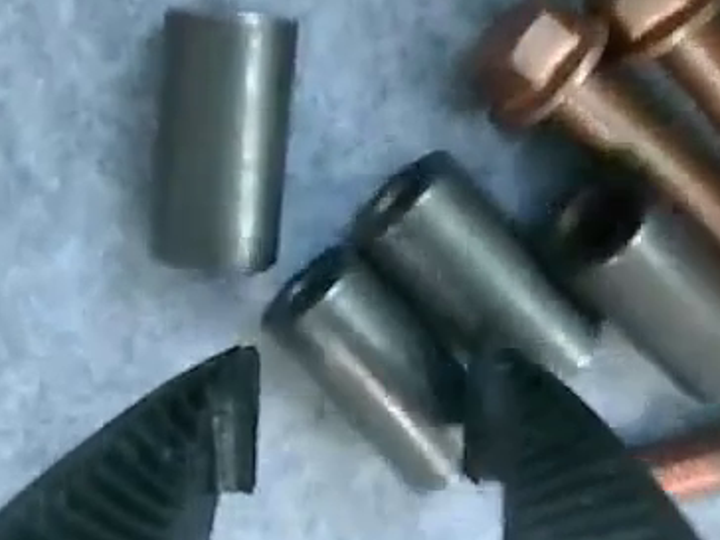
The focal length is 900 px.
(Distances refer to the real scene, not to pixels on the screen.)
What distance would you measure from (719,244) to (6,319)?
0.095 m

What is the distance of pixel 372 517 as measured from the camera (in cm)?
13.4

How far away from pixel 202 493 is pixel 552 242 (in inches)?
2.18

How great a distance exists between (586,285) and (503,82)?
0.097 ft

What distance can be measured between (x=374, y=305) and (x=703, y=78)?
5.1 centimetres

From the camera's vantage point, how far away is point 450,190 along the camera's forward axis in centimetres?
11.6

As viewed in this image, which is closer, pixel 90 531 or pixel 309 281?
pixel 90 531

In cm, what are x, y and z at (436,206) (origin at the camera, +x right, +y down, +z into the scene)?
(1.0, -0.8, 11.5)

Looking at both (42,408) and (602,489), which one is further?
(42,408)

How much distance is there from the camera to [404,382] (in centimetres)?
12.3

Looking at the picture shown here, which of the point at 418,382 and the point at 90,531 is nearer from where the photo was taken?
the point at 90,531

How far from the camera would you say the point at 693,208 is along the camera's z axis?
120mm

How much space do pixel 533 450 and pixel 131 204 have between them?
58 millimetres

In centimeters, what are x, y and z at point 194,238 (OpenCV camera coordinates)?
(-2.0, -0.4, 10.8)

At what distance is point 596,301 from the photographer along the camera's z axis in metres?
0.121

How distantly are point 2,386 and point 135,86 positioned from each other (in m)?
0.045

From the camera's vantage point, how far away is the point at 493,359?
0.124 m

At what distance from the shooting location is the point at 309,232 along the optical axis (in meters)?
0.118

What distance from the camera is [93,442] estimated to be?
0.104 m

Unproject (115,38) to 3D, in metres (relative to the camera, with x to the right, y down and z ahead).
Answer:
(-0.030, -0.028, 0.108)

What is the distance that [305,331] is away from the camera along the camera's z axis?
11.9 cm
